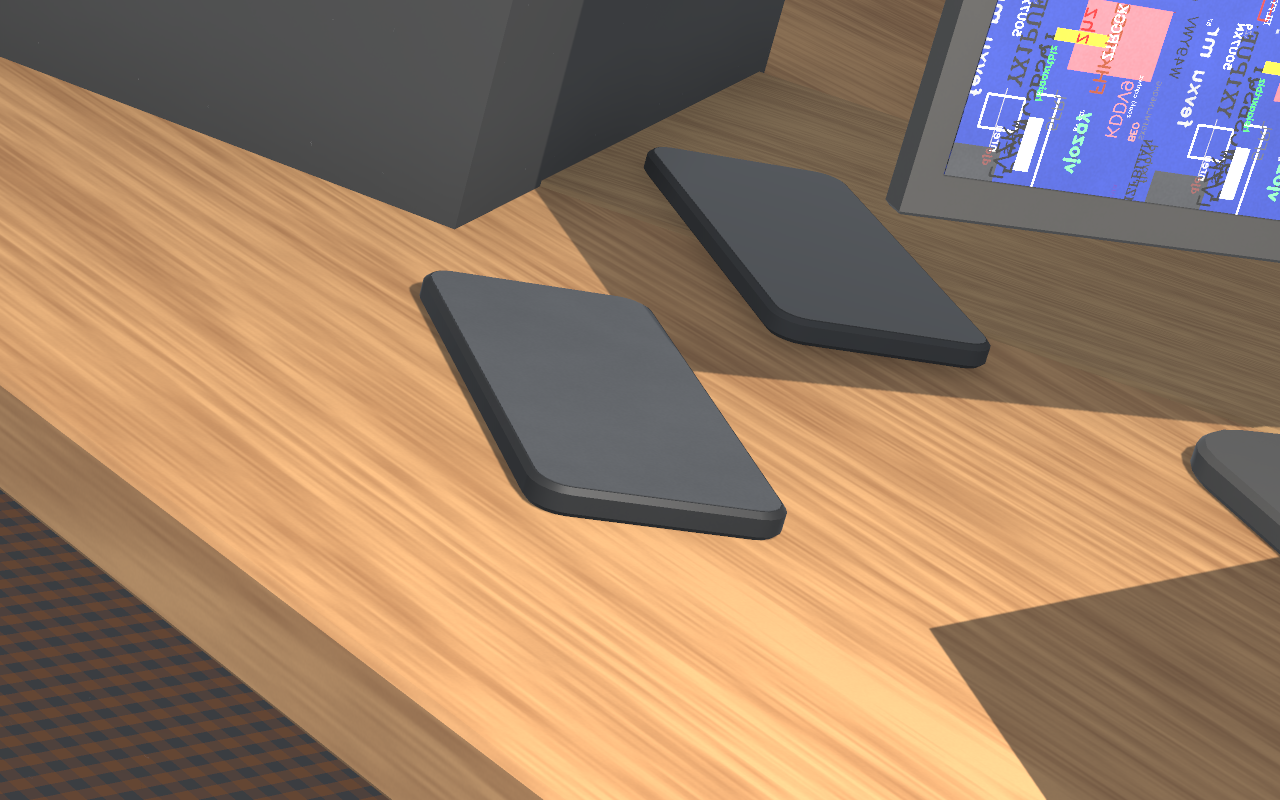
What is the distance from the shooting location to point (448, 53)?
97.8 cm

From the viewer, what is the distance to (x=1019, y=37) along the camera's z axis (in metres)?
0.785

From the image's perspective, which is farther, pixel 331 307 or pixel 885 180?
pixel 885 180

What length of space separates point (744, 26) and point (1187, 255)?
0.185m

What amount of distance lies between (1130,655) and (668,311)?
0.694 feet

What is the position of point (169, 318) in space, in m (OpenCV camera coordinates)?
(-0.125, -0.022, 0.863)

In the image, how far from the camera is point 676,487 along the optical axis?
2.702 feet

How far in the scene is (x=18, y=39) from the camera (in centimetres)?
102.9

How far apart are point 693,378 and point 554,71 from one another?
164 mm

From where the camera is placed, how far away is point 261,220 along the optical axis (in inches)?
37.55

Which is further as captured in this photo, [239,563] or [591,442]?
[591,442]

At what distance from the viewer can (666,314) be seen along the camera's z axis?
0.970m

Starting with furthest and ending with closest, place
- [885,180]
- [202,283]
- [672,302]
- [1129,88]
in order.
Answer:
[885,180] → [672,302] → [202,283] → [1129,88]

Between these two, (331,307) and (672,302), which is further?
(672,302)

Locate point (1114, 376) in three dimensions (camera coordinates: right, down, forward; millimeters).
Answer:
(149, -7, 1022)

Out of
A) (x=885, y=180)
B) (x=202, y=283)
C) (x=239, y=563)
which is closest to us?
(x=239, y=563)

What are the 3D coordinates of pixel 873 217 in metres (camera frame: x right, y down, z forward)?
(0.078, -0.061, 1.083)

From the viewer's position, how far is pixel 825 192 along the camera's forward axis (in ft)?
3.595

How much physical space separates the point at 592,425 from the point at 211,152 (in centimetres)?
21.0

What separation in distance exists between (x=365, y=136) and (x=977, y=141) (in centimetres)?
26.1

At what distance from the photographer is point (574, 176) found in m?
1.067

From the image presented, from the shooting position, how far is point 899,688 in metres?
0.766
